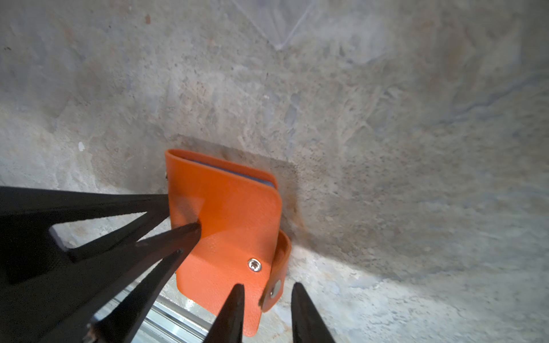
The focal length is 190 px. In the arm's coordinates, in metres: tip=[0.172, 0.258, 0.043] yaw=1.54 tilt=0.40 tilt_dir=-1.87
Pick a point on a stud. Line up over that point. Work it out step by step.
Stud: pixel (254, 264)
Spot straight below the gripper: (271, 275)
Error right in the picture ≈ -0.010 m
Error up in the picture ≈ 0.002 m
Picture right, in the arm's axes = (cos(yaw), sin(yaw)) = (cos(1.54), sin(1.54)) = (0.031, 1.000)
Picture up, in the arm's axes = (-sin(yaw), cos(yaw)) = (-1.000, 0.031)
Move = error right × picture right + error up × picture up = -0.010 × (0.031, 1.000) + 0.002 × (-1.000, 0.031) = (-0.002, -0.010) m
Target = tip + move = (0.172, 0.258) + (-0.002, -0.010) = (0.170, 0.248) m
Length of the move = √((-0.002)² + (-0.010)²) = 0.010 m
Lined up before moving (within 0.02 m)? 0.010 < 0.02, so yes
